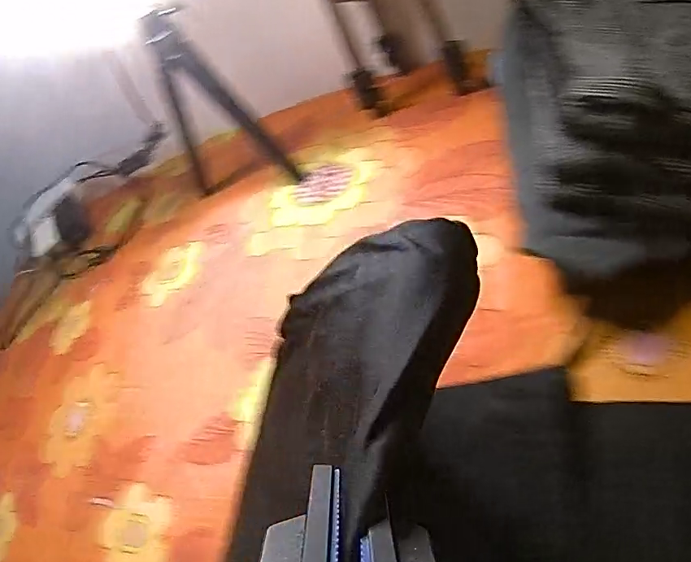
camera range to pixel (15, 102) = 54 centimetres
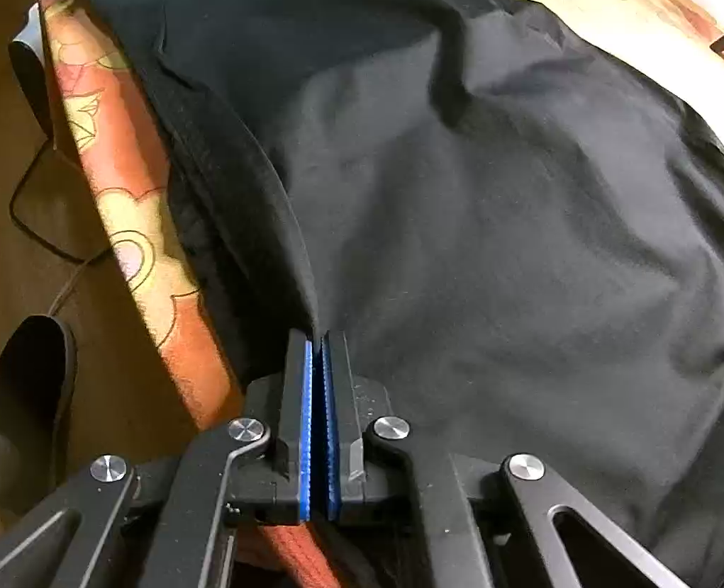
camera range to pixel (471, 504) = 7 centimetres
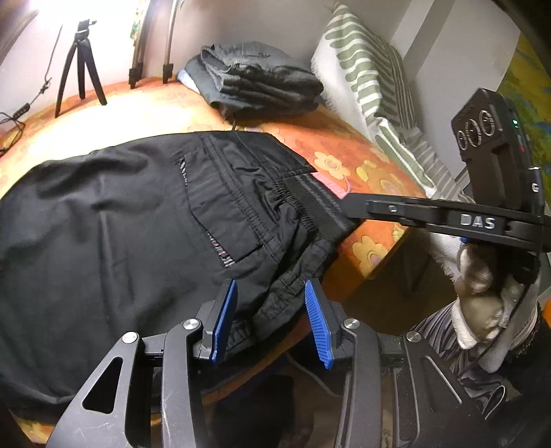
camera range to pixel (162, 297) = 12 centimetres
